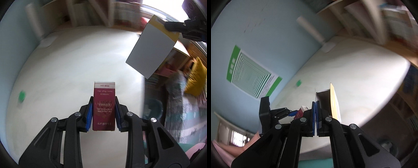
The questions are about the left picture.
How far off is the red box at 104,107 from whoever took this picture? 9.9cm.
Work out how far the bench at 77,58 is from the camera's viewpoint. 30.0cm.
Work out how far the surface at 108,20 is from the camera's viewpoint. 36.3cm.
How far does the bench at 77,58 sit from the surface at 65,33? 31.4cm.
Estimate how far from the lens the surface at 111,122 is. 9.2cm.
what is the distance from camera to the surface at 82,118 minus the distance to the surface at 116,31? -31.6cm.
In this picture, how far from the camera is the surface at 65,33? 42.9cm.
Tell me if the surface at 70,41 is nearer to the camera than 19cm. No.
